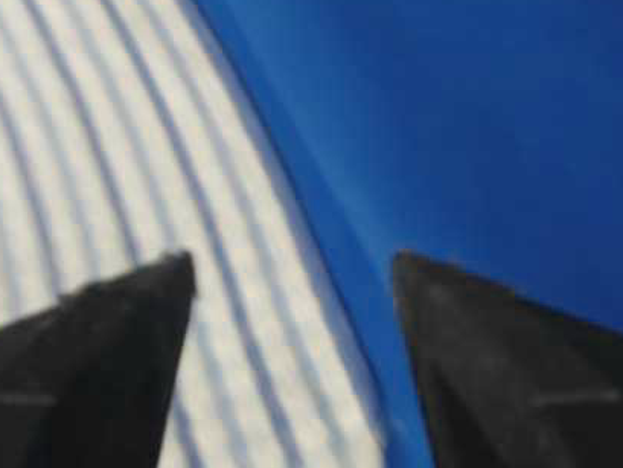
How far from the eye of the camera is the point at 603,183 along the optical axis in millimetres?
339

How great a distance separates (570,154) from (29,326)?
10.55 inches

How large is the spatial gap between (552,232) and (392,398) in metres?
0.08

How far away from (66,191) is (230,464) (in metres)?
0.12

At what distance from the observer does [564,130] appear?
352mm

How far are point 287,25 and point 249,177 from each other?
0.07 metres

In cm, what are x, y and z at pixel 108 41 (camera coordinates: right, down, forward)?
(-7.9, -7.5, 38.4)

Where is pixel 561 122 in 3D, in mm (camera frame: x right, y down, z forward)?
(89, -39, 353)

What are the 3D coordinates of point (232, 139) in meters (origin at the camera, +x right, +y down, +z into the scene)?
(-0.029, -0.034, 0.357)

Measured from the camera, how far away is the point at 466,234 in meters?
0.33

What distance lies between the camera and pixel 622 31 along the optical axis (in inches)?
14.71

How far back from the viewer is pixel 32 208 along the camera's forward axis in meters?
0.34

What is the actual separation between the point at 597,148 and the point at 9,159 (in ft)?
0.69

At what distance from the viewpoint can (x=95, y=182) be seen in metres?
0.35

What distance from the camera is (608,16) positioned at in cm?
37.8

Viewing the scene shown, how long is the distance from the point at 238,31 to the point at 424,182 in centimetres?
9.9

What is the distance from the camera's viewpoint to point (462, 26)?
379 millimetres

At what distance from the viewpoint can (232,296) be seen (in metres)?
0.32
